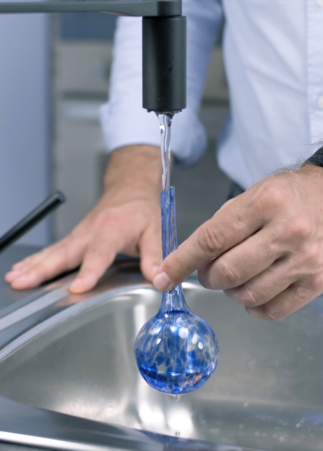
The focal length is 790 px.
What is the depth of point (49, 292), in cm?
100.2
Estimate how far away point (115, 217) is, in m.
1.107
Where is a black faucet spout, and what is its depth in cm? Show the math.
Location: (164, 64)
Opposite edges: (164, 17), (164, 113)
Span in pixels = 113 - 17 = 96 px
Physical span ≈ 8.4 cm
Depth = focal length × physical span / span in pixels = 790 × 8.4 / 96 = 69.1 cm
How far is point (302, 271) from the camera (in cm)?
73.5
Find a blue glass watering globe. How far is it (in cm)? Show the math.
Location: (175, 331)
Opposite edges: (168, 188), (177, 399)
Span in pixels = √((177 - 168)² + (399 - 188)²) = 211 px
Physical span ≈ 20.0 cm
Depth = focal length × physical span / span in pixels = 790 × 20.0 / 211 = 74.9 cm
